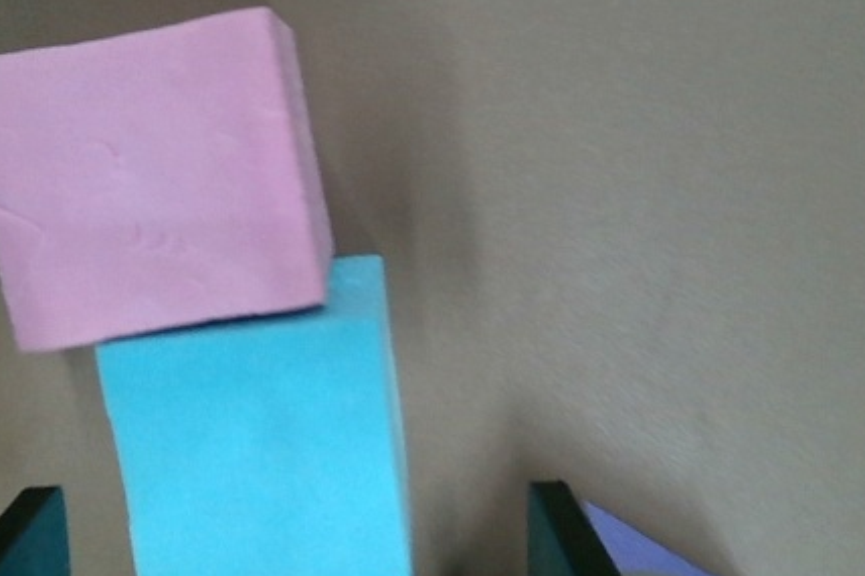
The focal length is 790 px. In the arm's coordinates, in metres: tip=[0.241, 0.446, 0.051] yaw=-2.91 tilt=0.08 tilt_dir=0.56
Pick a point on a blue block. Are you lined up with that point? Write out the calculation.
Blue block: at (259, 439)
Going straight down, the gripper lands at: (298, 495)
Gap right in the image ≈ -0.007 m
Gap up in the image ≈ 0.014 m
Image right, in the arm's axes = (cos(yaw), sin(yaw)) = (cos(-2.91), sin(-2.91)) = (-0.973, -0.230)
Image up, in the arm's axes = (-sin(yaw), cos(yaw)) = (0.230, -0.973)
Move = gap right × image right + gap up × image up = -0.007 × (-0.973, -0.230) + 0.014 × (0.230, -0.973) = (0.010, -0.012) m
Goal = tip + move = (0.241, 0.446) + (0.010, -0.012) = (0.251, 0.434) m
Length of the move = √(0.010² + (-0.012)²) = 0.016 m
Lined up (within 0.02 m)? 0.016 < 0.02, so yes
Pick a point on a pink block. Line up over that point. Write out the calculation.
Pink block: at (146, 203)
Going straight down, the gripper lands at: (298, 495)
Gap right in the image ≈ -0.027 m
Gap up in the image ≈ 0.063 m
Image right, in the arm's axes = (cos(yaw), sin(yaw)) = (cos(-2.91), sin(-2.91)) = (-0.973, -0.230)
Image up, in the arm's axes = (-sin(yaw), cos(yaw)) = (0.230, -0.973)
Move = gap right × image right + gap up × image up = -0.027 × (-0.973, -0.230) + 0.063 × (0.230, -0.973) = (0.041, -0.055) m
Goal = tip + move = (0.241, 0.446) + (0.041, -0.055) = (0.282, 0.391) m
Length of the move = √(0.041² + (-0.055)²) = 0.069 m
Lined up before the move (within 0.02 m)? 0.069 ≥ 0.02, so no
